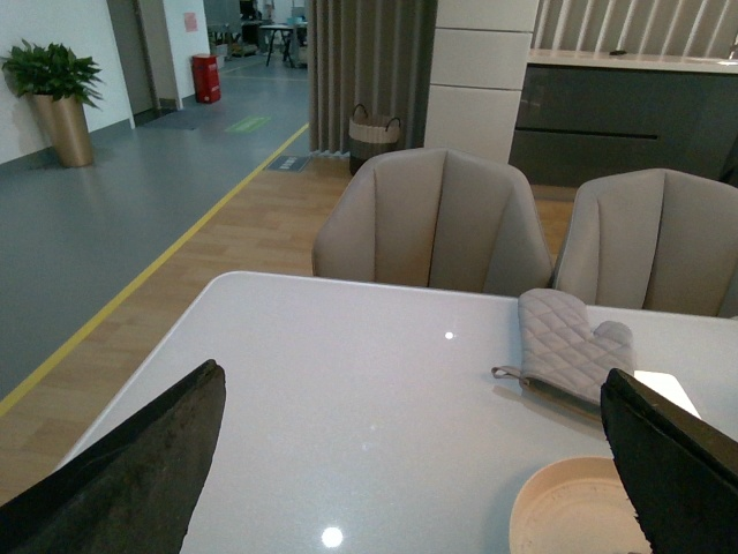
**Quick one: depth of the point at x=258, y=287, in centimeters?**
79.7 centimeters

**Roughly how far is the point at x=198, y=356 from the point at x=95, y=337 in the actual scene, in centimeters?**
131.9 centimeters

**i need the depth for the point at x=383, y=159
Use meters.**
0.858 meters

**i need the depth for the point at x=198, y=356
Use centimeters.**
63.0 centimeters

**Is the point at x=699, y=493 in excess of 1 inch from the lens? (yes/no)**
yes

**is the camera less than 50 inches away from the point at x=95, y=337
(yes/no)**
no

